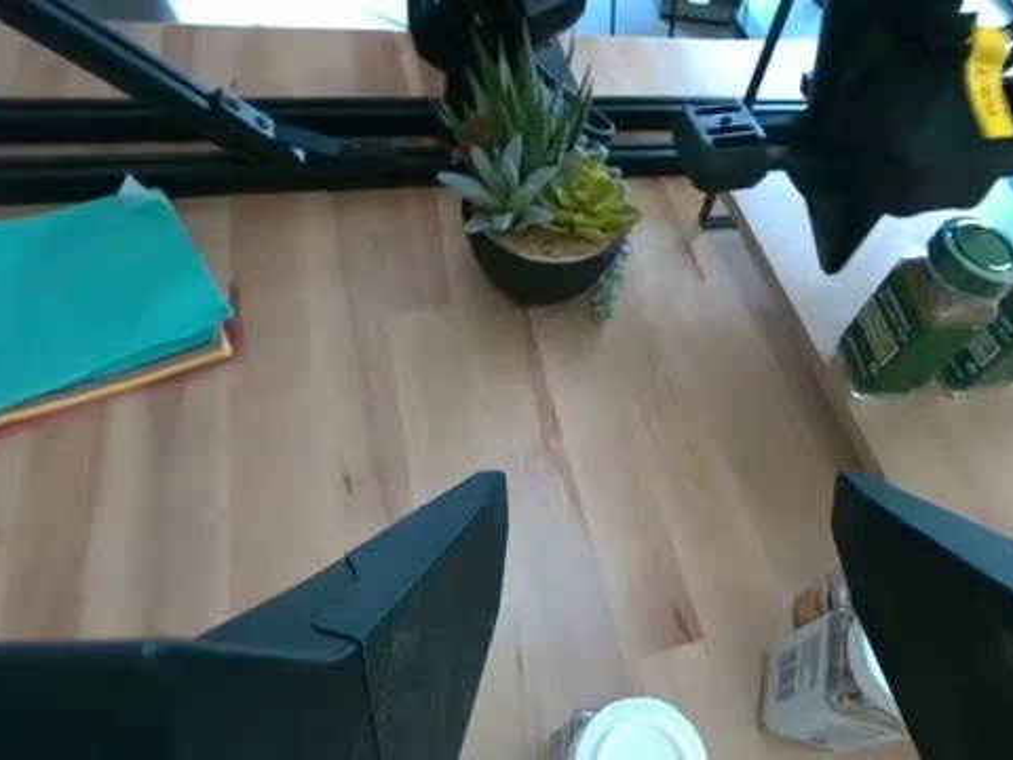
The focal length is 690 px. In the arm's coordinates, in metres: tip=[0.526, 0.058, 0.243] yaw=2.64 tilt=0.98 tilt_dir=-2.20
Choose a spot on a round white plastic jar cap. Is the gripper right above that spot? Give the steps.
Round white plastic jar cap: pixel (636, 729)
Where the gripper would land: (534, 731)
Gap right in the image ≈ 0.024 m
Gap up in the image ≈ -0.013 m
Image right, in the arm's axes = (cos(yaw), sin(yaw)) = (cos(2.64), sin(2.64)) = (-0.877, 0.481)
Image up, in the arm's axes = (-sin(yaw), cos(yaw)) = (-0.481, -0.877)
Move = gap right * image right + gap up * image up = 0.024 * (-0.877, 0.481) + (-0.013) * (-0.481, -0.877) = (-0.015, 0.023) m
Goal = tip + move = (0.526, 0.058) + (-0.015, 0.023) = (0.511, 0.081) m
Length of the move = sqrt((-0.015)^2 + 0.023^2) = 0.027 m
Lined up (within 0.02 m)? 0.027 >= 0.02, so no
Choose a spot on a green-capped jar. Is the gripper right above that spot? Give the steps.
Green-capped jar: pixel (927, 309)
Where the gripper would land: (534, 731)
Gap right in the image ≈ 0.174 m
Gap up in the image ≈ 0.178 m
Image right, in the arm's axes = (cos(yaw), sin(yaw)) = (cos(2.64), sin(2.64)) = (-0.877, 0.481)
Image up, in the arm's axes = (-sin(yaw), cos(yaw)) = (-0.481, -0.877)
Move = gap right * image right + gap up * image up = 0.174 * (-0.877, 0.481) + 0.178 * (-0.481, -0.877) = (-0.238, -0.072) m
Goal = tip + move = (0.526, 0.058) + (-0.238, -0.072) = (0.288, -0.014) m
Length of the move = sqrt((-0.238)^2 + (-0.072)^2) = 0.249 m
Lined up (within 0.02 m)? 0.249 >= 0.02, so no
